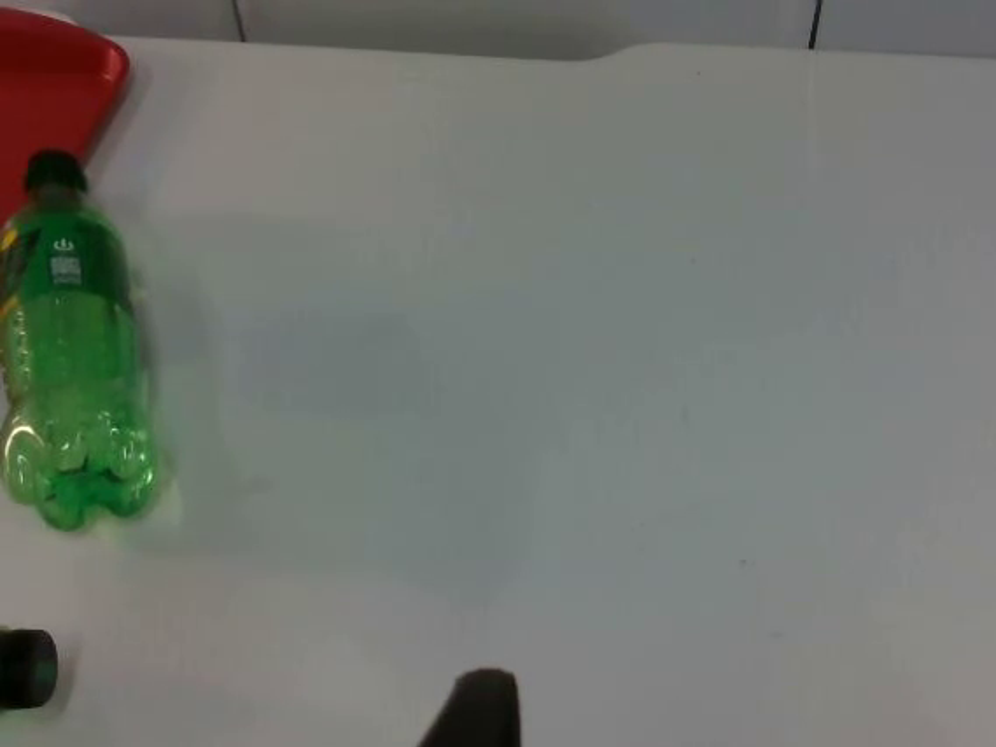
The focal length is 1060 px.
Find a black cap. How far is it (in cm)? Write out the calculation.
Pixel: (28, 655)
Opposite edges: (28, 630), (28, 707)
Span in pixels = 707 - 630 = 77 px
Actual span ≈ 2.8 cm
Depth = focal length · actual span / span in pixels = 1060 · 2.8 / 77 = 38.5 cm
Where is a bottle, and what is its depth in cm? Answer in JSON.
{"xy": [79, 455], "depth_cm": 44.7}
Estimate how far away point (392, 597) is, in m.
0.453
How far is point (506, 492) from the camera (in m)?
0.488
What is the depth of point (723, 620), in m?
0.445
